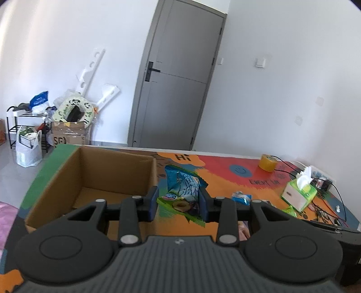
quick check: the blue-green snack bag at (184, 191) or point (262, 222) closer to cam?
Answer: It's point (262, 222).
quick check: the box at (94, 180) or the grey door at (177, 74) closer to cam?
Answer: It's the box.
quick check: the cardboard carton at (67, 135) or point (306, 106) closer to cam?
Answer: It's point (306, 106).
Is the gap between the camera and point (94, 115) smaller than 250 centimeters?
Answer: Yep
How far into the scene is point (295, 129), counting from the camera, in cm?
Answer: Somewhere near 88.7 centimeters.
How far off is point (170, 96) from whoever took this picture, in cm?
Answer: 190.8 centimeters from the camera.
